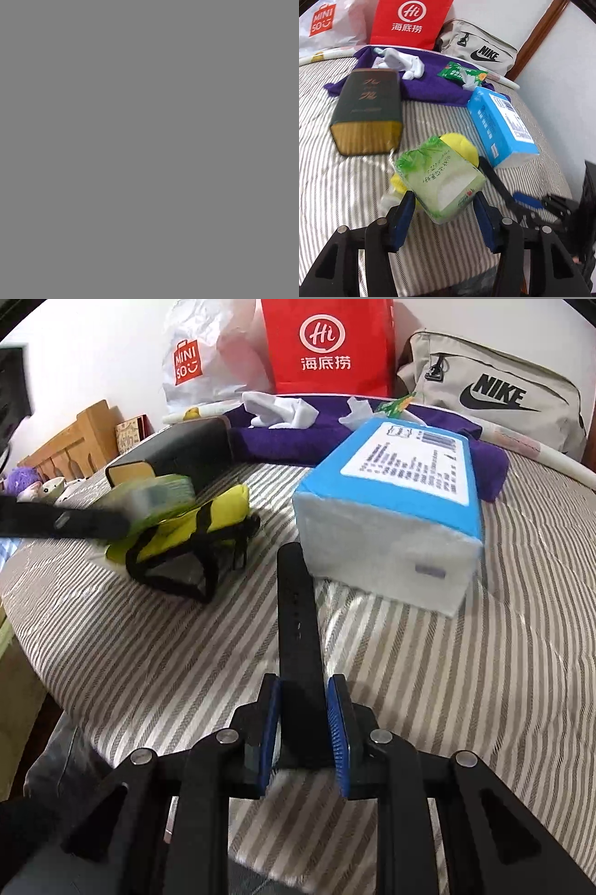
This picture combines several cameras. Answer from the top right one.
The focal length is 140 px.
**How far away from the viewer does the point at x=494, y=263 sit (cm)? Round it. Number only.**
14

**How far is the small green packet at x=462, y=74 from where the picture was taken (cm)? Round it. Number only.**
26

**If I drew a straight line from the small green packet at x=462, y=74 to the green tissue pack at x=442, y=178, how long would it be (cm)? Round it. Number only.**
24

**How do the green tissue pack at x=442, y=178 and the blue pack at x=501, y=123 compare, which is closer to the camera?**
green tissue pack

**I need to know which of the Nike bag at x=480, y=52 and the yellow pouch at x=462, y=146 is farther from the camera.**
Nike bag

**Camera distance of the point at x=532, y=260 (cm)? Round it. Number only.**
5

